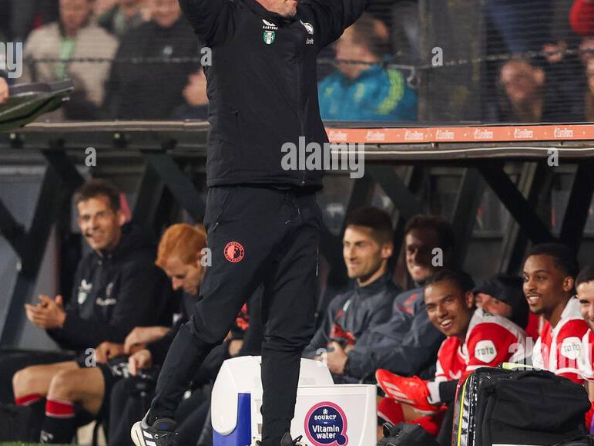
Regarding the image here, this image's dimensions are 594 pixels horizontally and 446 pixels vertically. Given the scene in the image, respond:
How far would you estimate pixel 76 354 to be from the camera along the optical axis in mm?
22190

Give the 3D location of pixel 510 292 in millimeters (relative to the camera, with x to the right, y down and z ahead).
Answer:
(1147, 375, 19043)

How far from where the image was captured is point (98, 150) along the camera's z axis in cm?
2449

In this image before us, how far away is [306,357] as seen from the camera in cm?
1963

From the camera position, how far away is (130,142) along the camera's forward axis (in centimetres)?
2247

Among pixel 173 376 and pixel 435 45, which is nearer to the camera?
pixel 173 376

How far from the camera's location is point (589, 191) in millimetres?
21065

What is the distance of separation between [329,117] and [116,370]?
6.55 ft

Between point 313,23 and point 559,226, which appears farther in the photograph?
point 559,226

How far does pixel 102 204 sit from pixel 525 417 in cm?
624

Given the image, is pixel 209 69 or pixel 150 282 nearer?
pixel 209 69

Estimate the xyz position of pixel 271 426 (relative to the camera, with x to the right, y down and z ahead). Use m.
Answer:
(-0.10, 0.76, 13.30)

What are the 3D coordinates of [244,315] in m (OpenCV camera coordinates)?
(-0.30, 0.54, 20.60)

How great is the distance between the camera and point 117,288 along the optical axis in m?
21.8

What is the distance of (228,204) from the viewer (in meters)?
13.0

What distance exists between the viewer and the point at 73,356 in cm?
2299

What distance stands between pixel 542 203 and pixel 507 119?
2.84 metres

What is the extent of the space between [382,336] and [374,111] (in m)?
1.70

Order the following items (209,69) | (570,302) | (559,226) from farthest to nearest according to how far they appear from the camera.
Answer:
(559,226) > (570,302) > (209,69)

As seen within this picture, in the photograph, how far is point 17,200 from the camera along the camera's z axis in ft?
86.2

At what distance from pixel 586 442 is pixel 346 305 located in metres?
4.80

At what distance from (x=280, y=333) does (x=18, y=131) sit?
33.3ft

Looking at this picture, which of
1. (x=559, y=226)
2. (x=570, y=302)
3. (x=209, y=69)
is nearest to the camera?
(x=209, y=69)
